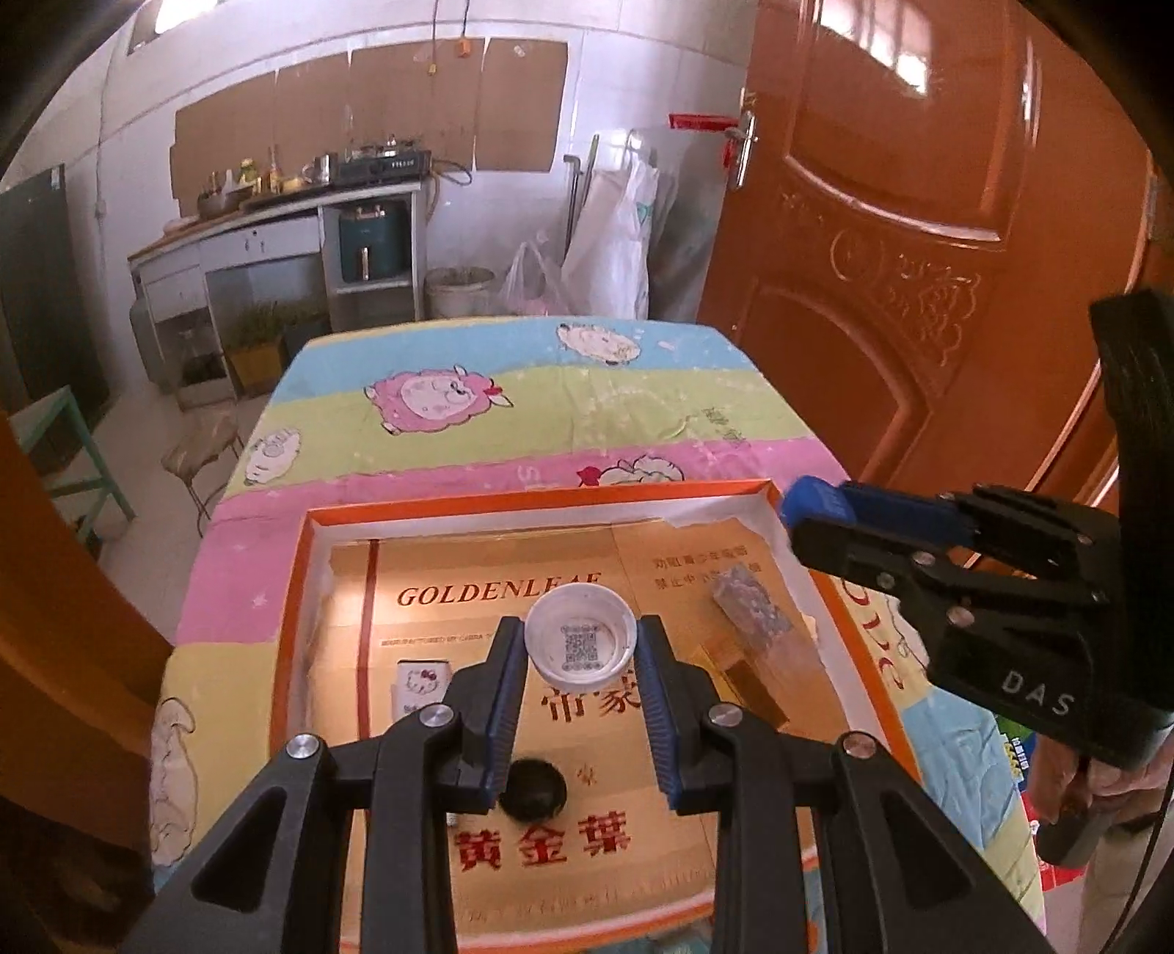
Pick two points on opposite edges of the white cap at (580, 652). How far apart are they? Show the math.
Real size: about 3.0 cm
Edges: (580, 583), (580, 692)
Apparent size = 692 - 583 = 109 px
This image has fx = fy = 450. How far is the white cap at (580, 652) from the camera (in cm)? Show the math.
Depth = focal length * real size / apparent size = 450 * 3.0 / 109 = 12.4 cm
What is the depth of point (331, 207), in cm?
105.4
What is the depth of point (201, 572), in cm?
21.5
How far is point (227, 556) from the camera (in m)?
0.228
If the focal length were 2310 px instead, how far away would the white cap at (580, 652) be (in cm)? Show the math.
Depth = focal length * real size / apparent size = 2310 * 3.0 / 109 = 63.6 cm
